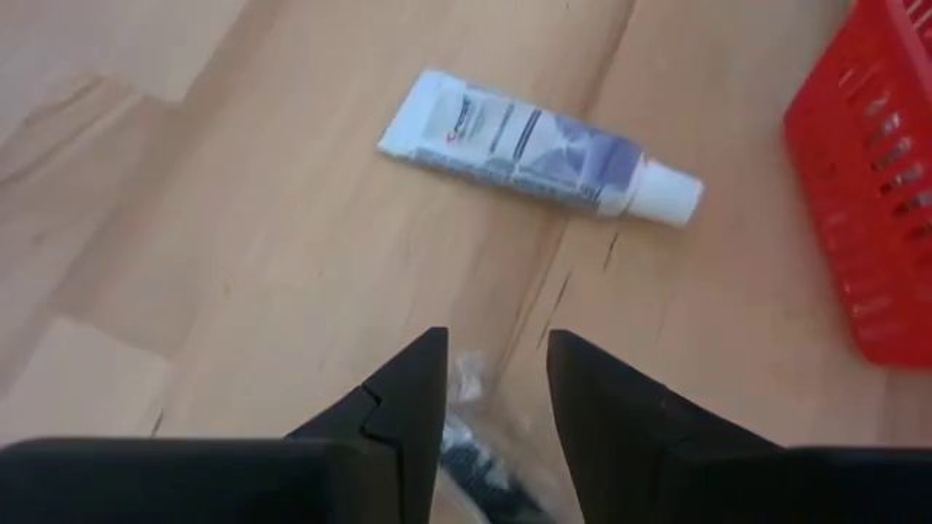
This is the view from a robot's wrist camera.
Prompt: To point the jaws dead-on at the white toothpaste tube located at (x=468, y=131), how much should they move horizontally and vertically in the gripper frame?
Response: 9 millimeters to the left / 42 millimeters up.

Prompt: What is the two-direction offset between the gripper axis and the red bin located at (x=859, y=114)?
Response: 100 millimeters to the right / 49 millimeters up.

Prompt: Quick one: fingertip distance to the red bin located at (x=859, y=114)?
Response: 119 millimeters.

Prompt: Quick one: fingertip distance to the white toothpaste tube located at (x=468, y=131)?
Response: 79 millimeters.

